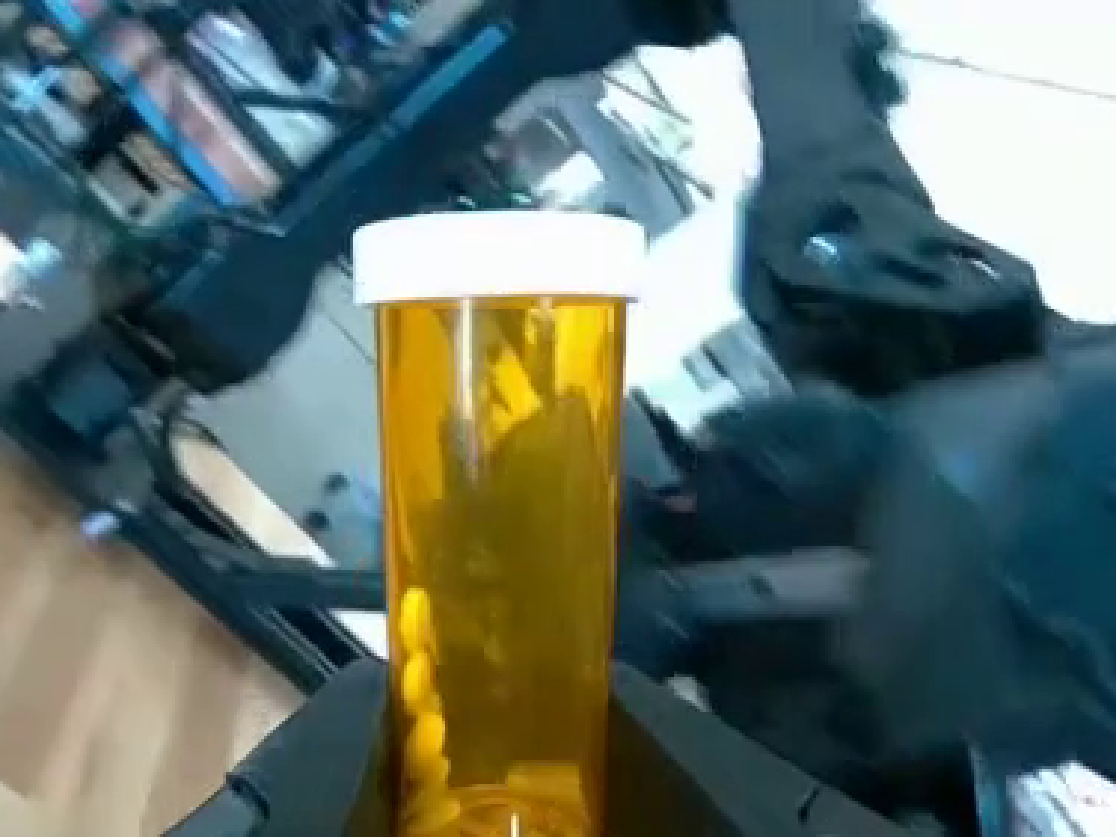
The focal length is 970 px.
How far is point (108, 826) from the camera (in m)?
0.427
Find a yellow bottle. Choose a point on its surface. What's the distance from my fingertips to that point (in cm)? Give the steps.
Where the fingertips would meet: pixel (508, 710), depth ≈ 11.0 cm
Yellow bottle: pixel (503, 535), depth ≈ 8.9 cm
Ahead = object depth - fingertip depth = 8.9 - 11.0 = -2.1 cm
Right of the fingertips ≈ -0.2 cm
Down from the fingertips ≈ -2.0 cm
Distance = sqrt(ahead^2 + right^2 + down^2) = sqrt((-2.1)^2 + (-0.2)^2 + (-2.0)^2) = 2.9 cm
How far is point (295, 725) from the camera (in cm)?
8.5
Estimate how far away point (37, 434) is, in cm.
52.6
